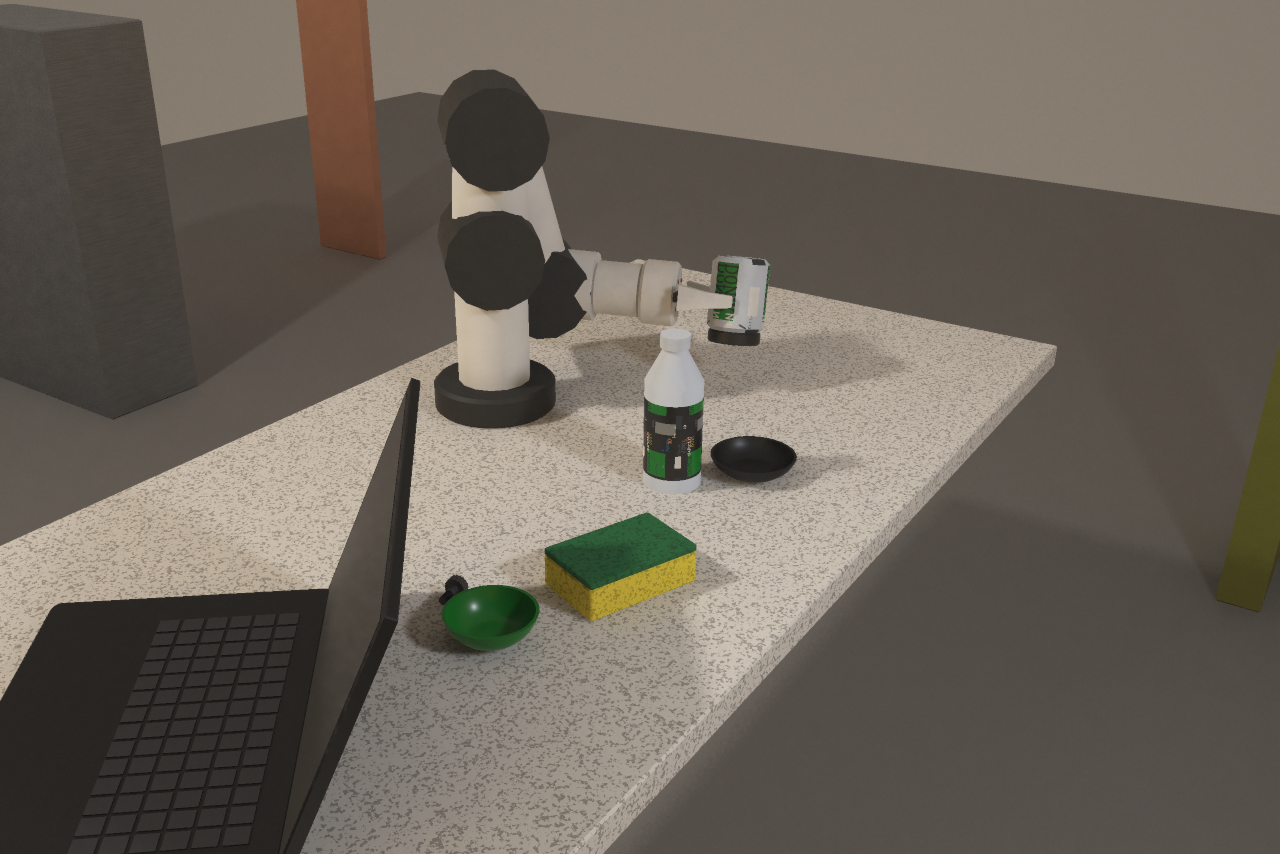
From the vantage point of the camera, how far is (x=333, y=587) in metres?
1.008

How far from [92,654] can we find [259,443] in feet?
1.327

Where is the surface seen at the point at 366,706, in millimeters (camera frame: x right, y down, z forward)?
(-207, 211, 927)

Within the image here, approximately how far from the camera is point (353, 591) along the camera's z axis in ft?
2.818

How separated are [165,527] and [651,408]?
1.569 feet

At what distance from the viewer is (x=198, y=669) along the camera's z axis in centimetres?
94.5

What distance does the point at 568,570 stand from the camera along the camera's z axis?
1040 millimetres

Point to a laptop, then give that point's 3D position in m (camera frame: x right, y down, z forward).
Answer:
(203, 701), at (-0.324, 0.204, 0.911)

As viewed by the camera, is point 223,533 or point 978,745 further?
point 978,745

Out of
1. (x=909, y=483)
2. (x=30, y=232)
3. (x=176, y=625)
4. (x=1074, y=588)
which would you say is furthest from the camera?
(x=30, y=232)

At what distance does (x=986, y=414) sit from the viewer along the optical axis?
56.16 inches

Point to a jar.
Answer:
[745, 302]

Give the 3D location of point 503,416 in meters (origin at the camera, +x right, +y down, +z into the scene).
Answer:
(-0.152, -0.012, 1.367)

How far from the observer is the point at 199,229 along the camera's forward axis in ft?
14.784

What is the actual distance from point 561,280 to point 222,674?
0.641 metres

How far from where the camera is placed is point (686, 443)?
1219 mm

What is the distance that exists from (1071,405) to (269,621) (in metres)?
2.584

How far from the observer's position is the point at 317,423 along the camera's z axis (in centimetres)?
138.2

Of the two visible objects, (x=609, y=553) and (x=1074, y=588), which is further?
(x=1074, y=588)
